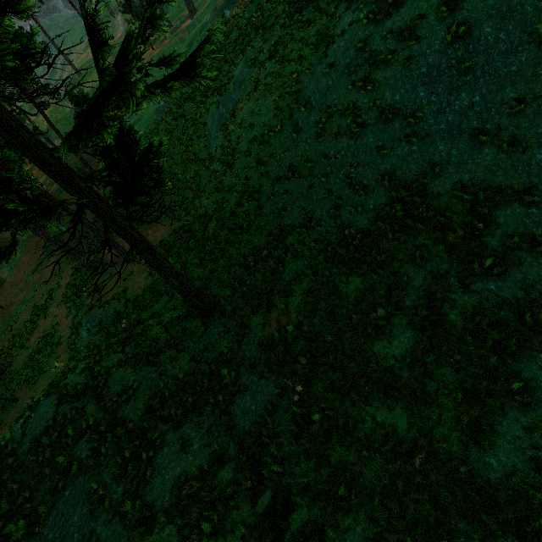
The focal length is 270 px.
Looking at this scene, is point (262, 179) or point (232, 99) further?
point (232, 99)

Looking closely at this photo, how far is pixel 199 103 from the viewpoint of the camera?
84.0ft

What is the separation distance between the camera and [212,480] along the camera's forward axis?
284 inches

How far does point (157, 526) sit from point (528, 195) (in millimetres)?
13120

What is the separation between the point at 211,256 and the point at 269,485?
39.7 ft

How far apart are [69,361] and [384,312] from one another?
23.9m

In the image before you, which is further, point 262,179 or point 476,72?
point 262,179

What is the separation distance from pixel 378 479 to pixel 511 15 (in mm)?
13048

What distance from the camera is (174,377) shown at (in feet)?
36.0

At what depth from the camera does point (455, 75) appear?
351 inches

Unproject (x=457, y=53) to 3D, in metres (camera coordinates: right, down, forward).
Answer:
(6.07, -7.06, 8.80)

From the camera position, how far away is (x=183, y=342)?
41.7 feet

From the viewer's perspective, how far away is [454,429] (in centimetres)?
572

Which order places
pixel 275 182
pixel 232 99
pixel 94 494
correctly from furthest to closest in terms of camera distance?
pixel 232 99
pixel 275 182
pixel 94 494

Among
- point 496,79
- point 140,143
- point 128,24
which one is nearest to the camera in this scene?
point 496,79

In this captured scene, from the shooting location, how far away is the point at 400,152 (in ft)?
33.0

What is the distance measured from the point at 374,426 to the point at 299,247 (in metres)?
7.65

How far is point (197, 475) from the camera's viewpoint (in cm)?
734

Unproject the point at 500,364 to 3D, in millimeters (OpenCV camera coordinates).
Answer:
(5161, 2108, 6105)

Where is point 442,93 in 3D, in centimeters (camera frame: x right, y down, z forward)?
(581, -601, 918)

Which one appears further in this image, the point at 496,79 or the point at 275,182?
the point at 275,182

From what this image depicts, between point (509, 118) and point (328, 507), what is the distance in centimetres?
1150

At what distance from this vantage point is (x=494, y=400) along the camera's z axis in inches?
227
